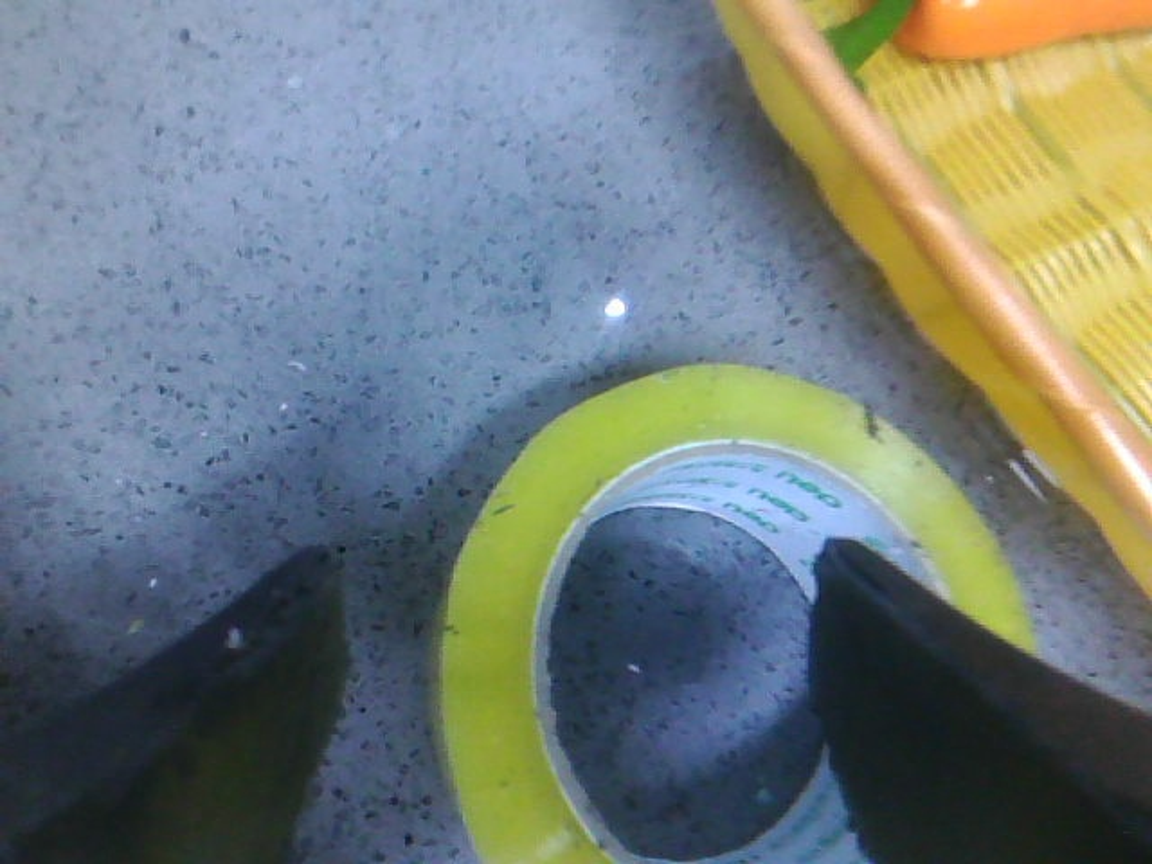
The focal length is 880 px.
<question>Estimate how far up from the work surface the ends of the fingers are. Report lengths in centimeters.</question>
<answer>7.6 cm</answer>
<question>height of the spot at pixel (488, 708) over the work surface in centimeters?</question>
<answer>4.0 cm</answer>
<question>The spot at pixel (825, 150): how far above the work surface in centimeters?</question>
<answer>4.3 cm</answer>
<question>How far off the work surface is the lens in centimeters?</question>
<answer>19.4 cm</answer>
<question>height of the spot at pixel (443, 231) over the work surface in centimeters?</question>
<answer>0.0 cm</answer>
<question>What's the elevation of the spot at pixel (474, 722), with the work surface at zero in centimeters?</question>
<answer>4.0 cm</answer>
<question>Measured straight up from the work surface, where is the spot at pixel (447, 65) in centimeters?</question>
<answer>0.0 cm</answer>
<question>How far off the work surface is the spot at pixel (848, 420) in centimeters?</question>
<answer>4.2 cm</answer>
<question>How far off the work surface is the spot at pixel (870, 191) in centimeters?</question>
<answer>4.8 cm</answer>
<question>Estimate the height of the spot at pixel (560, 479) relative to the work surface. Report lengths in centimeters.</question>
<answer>4.3 cm</answer>
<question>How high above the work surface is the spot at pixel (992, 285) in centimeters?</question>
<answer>5.6 cm</answer>
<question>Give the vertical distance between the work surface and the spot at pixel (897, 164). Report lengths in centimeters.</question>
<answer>5.5 cm</answer>
